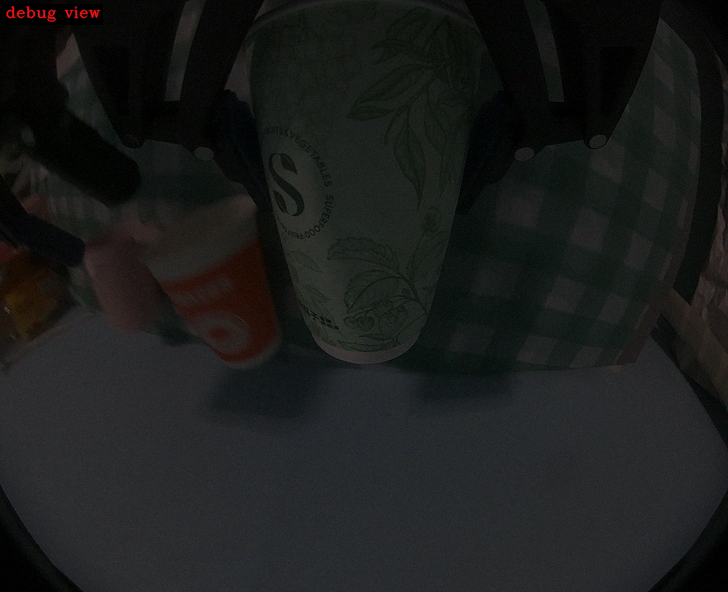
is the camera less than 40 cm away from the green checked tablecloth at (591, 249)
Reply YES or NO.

YES

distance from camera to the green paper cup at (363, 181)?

6.9 cm

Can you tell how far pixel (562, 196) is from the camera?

15.2 cm

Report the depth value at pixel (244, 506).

12.8 cm

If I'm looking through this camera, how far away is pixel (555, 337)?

20.5 cm

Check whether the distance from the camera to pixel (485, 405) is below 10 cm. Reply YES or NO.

NO

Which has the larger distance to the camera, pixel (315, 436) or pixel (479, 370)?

Pixel (479, 370)

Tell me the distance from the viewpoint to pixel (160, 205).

19.5 cm

